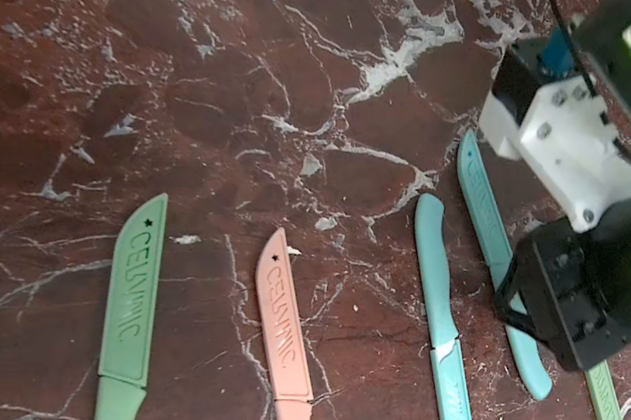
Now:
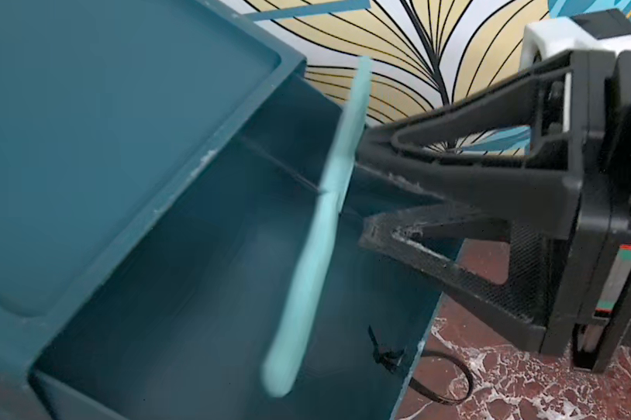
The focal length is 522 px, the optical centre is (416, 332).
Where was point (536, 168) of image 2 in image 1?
moved
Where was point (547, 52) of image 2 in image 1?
out of view
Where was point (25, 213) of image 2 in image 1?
out of view
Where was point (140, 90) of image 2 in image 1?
out of view
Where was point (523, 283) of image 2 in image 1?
moved
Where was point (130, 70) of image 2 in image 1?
out of view
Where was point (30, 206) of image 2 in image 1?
out of view
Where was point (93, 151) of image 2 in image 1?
out of view
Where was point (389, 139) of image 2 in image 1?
moved
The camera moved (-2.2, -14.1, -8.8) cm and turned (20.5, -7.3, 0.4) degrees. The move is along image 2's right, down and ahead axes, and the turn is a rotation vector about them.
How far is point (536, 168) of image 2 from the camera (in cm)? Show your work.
In image 1: it moved, so can't triangulate
Depth ≈ 15.1 cm
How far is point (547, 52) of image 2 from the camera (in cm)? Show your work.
In image 1: out of view, so can't triangulate
Depth ≈ 22.0 cm
